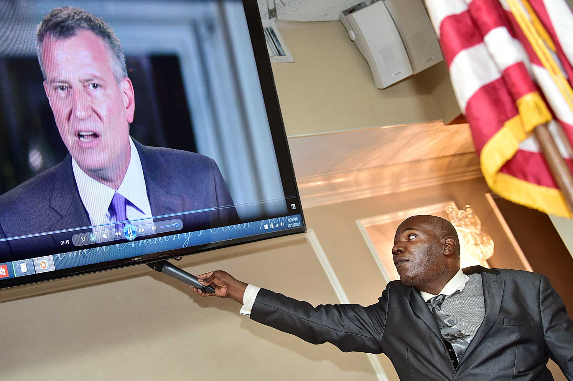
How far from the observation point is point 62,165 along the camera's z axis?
1.72m

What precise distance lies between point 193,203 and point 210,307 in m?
0.63

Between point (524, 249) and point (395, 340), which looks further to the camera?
point (524, 249)

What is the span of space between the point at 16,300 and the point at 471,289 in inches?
69.1

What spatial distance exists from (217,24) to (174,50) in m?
0.23

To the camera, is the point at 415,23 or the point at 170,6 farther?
the point at 415,23

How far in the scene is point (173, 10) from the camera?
2013 mm

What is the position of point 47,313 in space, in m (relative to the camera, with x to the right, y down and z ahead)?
(-0.95, 0.49, 1.99)

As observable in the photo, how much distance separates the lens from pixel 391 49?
269 centimetres

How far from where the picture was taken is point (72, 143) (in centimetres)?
174

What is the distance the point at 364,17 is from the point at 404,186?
4.06ft

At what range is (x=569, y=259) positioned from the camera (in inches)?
167

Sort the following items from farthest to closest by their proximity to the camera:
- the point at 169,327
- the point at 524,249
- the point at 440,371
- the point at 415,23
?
the point at 524,249
the point at 415,23
the point at 169,327
the point at 440,371

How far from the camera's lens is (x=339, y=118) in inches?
102

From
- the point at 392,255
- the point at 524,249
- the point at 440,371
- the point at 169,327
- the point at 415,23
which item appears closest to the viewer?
the point at 440,371

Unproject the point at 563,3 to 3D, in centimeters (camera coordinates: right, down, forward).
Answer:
(63, -42, 113)

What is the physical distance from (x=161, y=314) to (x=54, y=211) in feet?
2.35

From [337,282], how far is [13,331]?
1.53 metres

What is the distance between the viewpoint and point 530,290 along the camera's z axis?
1.82 meters

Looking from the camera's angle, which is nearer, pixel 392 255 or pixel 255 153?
pixel 255 153

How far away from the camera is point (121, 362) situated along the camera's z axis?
6.69 feet

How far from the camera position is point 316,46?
267 centimetres

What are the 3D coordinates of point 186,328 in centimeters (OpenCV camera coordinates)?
(-44, 60, 220)
